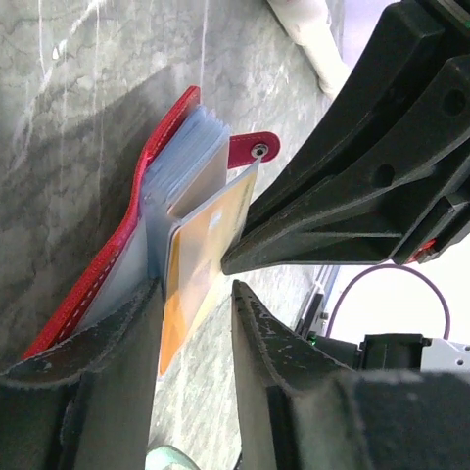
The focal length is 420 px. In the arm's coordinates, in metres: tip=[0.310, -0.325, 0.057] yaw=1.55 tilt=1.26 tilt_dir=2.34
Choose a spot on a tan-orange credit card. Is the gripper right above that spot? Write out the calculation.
Tan-orange credit card: pixel (198, 258)
Spot straight below the gripper: (180, 284)
Gap right in the picture: about 0.012 m
Gap up in the picture: about 0.008 m
Picture right, in the arm's axes = (cos(yaw), sin(yaw)) = (cos(1.55), sin(1.55)) = (0.021, 1.000)
Picture up, in the arm's axes = (-sin(yaw), cos(yaw)) = (-1.000, 0.021)
Move = gap right * picture right + gap up * picture up = 0.012 * (0.021, 1.000) + 0.008 * (-1.000, 0.021) = (-0.008, 0.012) m
Target = tip + move = (0.310, -0.325) + (-0.008, 0.012) = (0.302, -0.313) m
Distance to move = sqrt((-0.008)^2 + 0.012^2) = 0.014 m
Lined up (within 0.02 m)? 0.014 < 0.02, so yes
